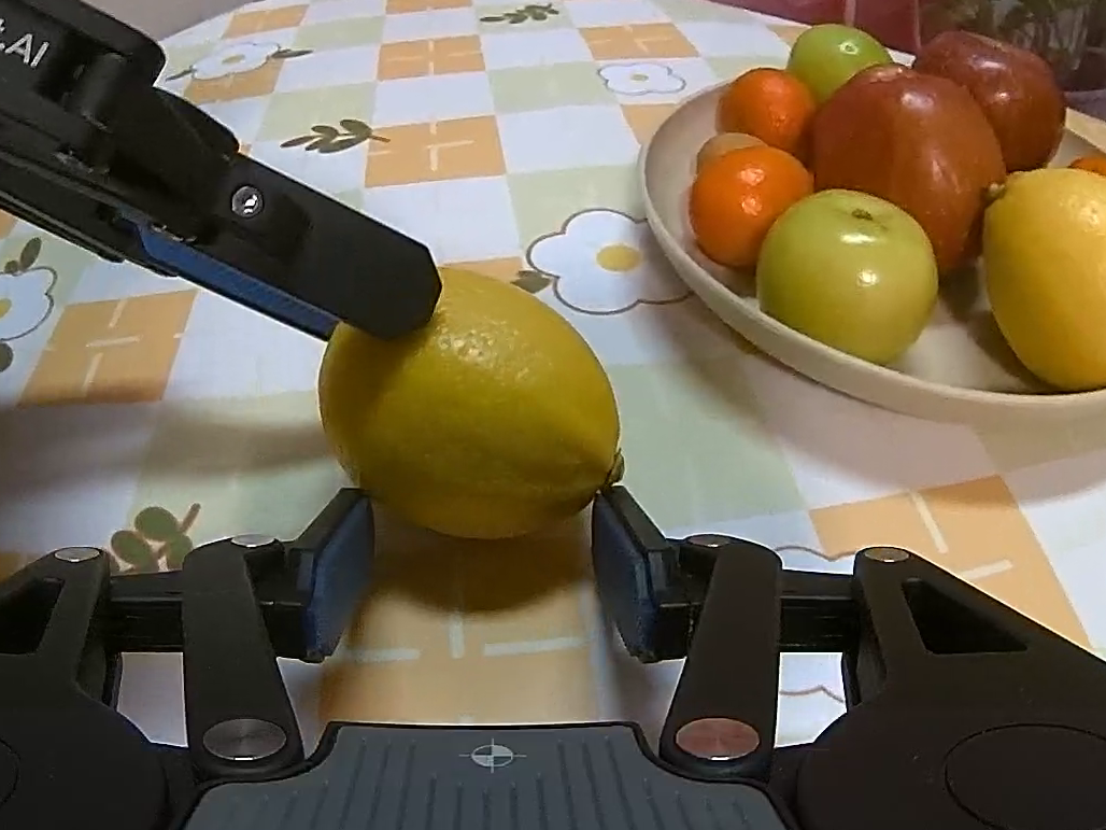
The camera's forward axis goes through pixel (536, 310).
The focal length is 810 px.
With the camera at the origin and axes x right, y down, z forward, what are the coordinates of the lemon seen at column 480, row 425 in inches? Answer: (0.0, 0.7, 5.0)
